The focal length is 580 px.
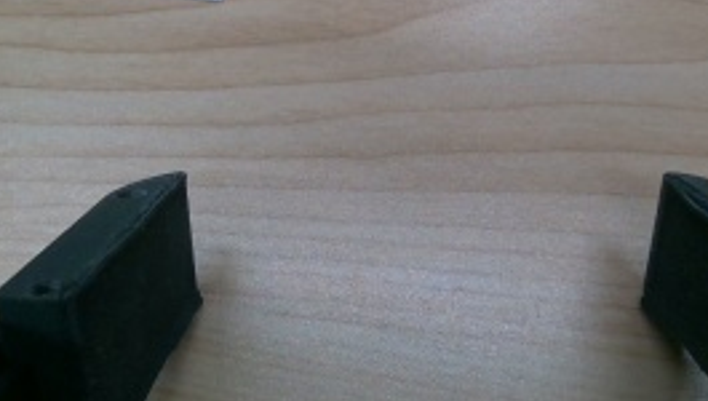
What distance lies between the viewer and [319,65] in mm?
126

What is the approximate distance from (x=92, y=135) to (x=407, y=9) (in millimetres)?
74

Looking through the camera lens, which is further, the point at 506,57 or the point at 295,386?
the point at 506,57

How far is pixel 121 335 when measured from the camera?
0.07m

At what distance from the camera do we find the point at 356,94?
123 millimetres

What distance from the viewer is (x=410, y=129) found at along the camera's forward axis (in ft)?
0.39

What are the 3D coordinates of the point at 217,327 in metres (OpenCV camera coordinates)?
(-0.023, 0.022, 0.102)

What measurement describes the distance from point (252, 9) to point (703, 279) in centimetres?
10.6

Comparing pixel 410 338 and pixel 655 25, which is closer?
pixel 410 338

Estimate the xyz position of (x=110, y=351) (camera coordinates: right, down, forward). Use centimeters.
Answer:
(-2.8, 1.7, 6.8)

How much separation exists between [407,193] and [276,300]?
3.2cm

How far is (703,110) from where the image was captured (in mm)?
118

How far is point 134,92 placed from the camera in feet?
0.41

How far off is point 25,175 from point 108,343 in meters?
0.07

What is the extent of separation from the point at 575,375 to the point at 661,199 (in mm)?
34

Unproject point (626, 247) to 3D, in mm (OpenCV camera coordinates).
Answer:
(51, 9, 106)

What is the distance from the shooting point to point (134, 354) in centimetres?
7.3

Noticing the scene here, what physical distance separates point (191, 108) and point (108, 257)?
61 mm

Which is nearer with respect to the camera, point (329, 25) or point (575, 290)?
point (575, 290)

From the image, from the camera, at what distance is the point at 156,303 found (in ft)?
0.26

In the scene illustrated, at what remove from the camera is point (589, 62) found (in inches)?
4.91
